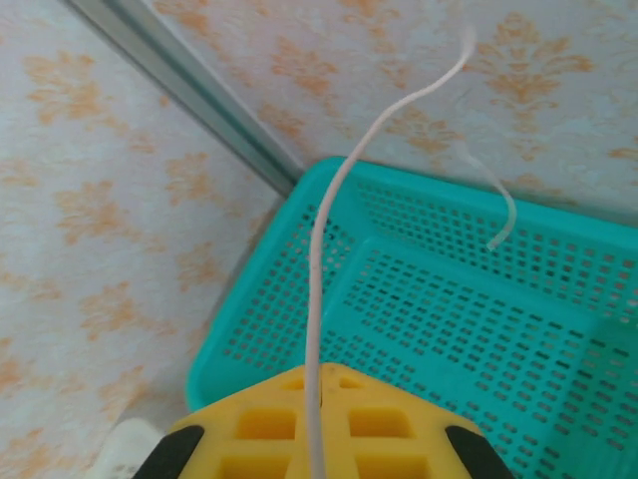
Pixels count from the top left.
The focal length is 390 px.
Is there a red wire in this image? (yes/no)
No.
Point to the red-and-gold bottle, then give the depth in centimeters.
I don't see the red-and-gold bottle anywhere in the frame.
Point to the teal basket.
[269, 290]
